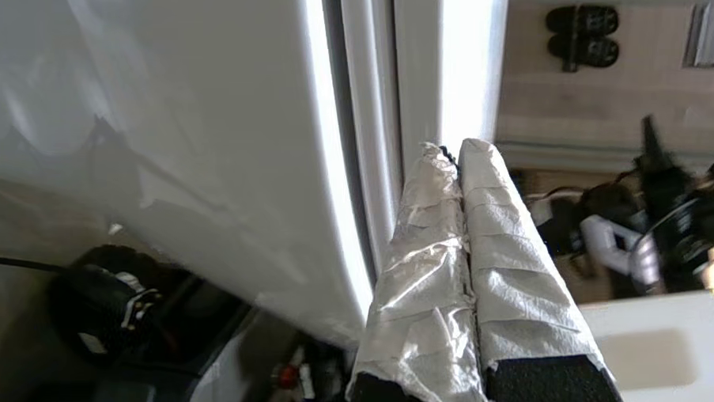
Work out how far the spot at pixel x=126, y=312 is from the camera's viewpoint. ~18.2 in
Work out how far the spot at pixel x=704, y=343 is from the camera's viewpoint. ~15.2 in
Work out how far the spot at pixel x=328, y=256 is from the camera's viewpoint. ~8.9 in
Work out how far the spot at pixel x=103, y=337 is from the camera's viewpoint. ~20.7 in
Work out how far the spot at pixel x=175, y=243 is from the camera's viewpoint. ~12.0 in
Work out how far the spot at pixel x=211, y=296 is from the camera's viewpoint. ~19.2 in
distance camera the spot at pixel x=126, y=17 ~7.5 in
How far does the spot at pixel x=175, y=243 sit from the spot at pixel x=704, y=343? ~15.8 in
